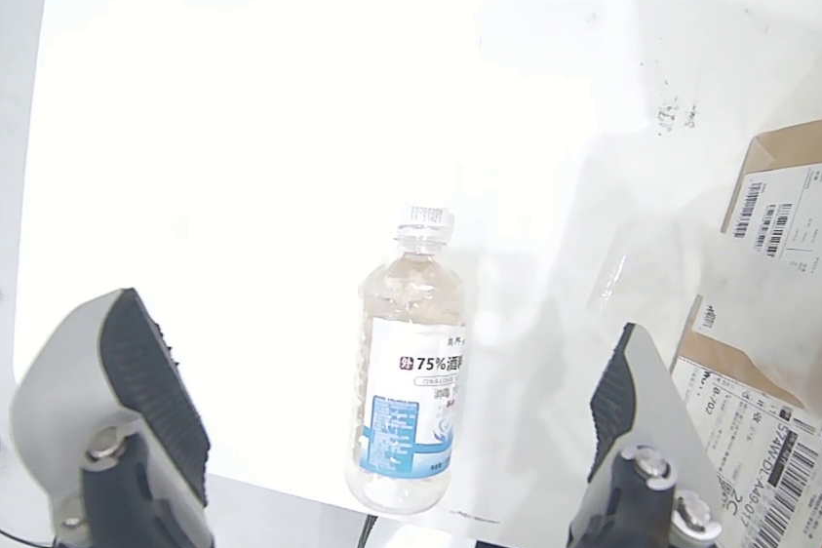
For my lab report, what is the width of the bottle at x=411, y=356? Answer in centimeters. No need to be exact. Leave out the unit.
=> 6
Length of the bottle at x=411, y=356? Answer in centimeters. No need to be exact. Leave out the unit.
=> 18
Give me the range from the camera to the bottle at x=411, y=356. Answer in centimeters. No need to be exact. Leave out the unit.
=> 25
